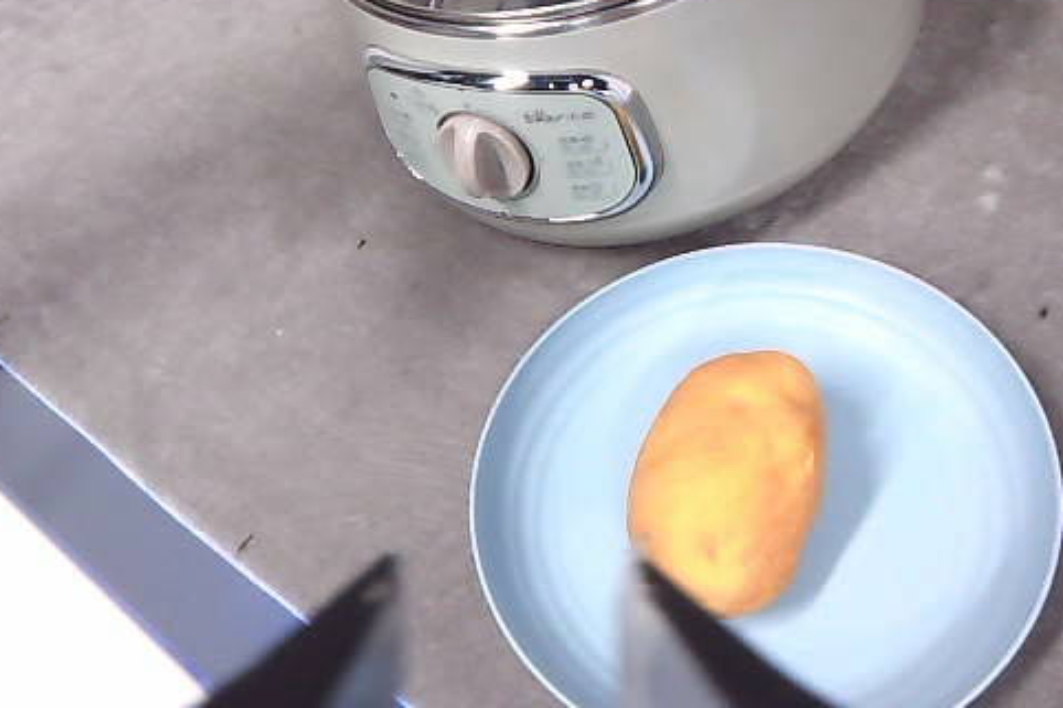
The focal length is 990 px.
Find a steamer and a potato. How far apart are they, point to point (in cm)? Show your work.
Steamer: at (761, 106), depth ~ 36.3 cm
Potato: at (728, 481), depth ~ 31.4 cm
Difference in the image plane ~ 13.4 cm
Depth difference = 36.3 - 31.4 = 4.9 cm
Straight-line distance = sqrt(difference in the image plane**2 + depth difference**2) = sqrt(13.4**2 + 4.9**2) = 14.3 cm
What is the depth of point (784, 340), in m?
0.393
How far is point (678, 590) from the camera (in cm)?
11.7
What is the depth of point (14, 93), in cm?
64.5
